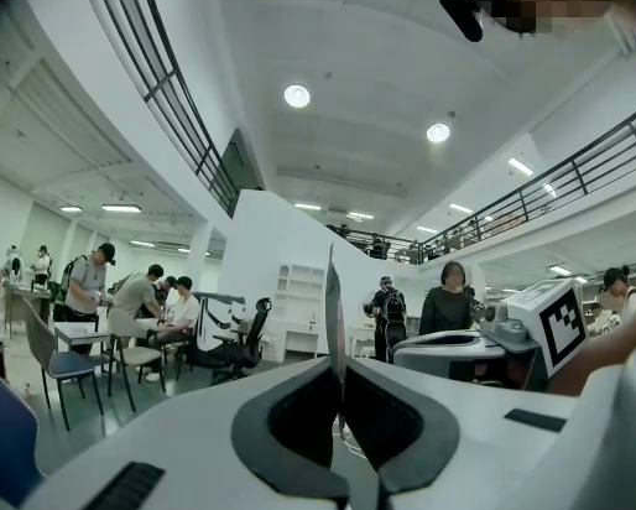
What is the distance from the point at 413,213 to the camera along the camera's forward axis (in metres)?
7.918

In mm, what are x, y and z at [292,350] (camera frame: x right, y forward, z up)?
(-617, 3983, -2195)

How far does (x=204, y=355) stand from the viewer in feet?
8.347

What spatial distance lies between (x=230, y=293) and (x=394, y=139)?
6506 millimetres

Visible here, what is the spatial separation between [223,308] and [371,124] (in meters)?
6.133

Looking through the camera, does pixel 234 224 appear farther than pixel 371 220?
No

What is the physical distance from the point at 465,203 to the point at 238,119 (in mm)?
9013

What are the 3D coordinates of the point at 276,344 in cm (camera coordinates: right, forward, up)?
(-87.0, 353.9, -181.0)

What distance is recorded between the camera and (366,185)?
7.793m

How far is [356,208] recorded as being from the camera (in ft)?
31.343

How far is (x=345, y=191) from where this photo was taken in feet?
27.614

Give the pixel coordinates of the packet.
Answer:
(332, 313)

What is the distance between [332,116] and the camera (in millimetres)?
4950

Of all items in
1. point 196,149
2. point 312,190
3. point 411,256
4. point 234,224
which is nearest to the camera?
point 196,149

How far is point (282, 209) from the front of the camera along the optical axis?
4850 millimetres

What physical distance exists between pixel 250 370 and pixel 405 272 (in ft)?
19.052

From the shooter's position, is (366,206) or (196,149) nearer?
(196,149)

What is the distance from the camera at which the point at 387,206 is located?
8.773m
